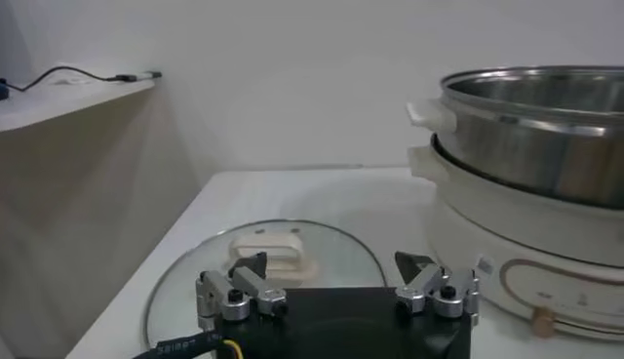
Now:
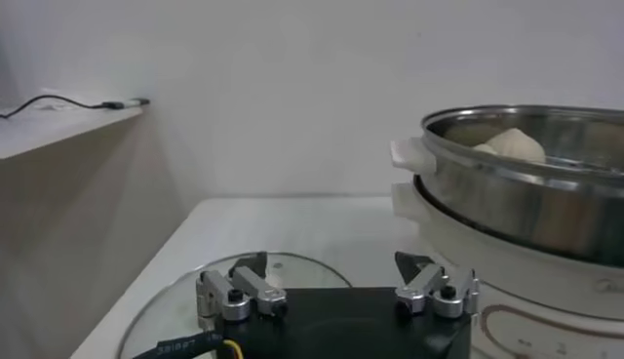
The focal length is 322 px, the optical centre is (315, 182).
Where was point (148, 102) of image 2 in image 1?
[160, 75]
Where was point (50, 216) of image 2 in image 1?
[69, 191]
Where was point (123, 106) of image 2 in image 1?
[136, 79]
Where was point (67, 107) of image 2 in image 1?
[81, 81]
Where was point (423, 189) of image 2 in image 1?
[442, 149]
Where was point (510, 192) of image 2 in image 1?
[533, 142]
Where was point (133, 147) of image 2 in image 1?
[146, 121]
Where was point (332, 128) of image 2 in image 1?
[345, 98]
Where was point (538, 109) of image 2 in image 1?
[561, 70]
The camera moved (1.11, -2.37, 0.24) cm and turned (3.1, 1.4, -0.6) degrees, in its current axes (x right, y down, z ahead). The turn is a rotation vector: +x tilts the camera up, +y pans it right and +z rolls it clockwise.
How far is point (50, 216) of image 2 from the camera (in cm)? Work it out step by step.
Same point in image 1: (69, 191)
Lens distortion: small
Without the rotation = (69, 191) rotated by (-3.1, -1.4, 0.6) degrees = (55, 206)
Parallax in y = 206 - 216 = -10 px
Pixels from centre = 206 - 182 = 24 px
Depth = (focal length * move down - pixels from centre * move ahead) / parallax = (322 * (-2.37) - 24 * 0.24) / (-10) = (-763.14 - 5.76) / (-10) = -768.9 / (-10) = 76.9 cm
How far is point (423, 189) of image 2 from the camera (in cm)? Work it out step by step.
Same point in image 1: (442, 149)
Lens distortion: small
Without the rotation = (442, 149) rotated by (-3.1, -1.4, 0.6) degrees = (433, 168)
Parallax in y = 168 - 189 = -21 px
Pixels from centre = 168 - 182 = -14 px
Depth = (focal length * move down - pixels from centre * move ahead) / parallax = (322 * (-2.37) - (-14) * 0.24) / (-21) = (-763.14 - (-3.36)) / (-21) = -759.78 / (-21) = 36.2 cm
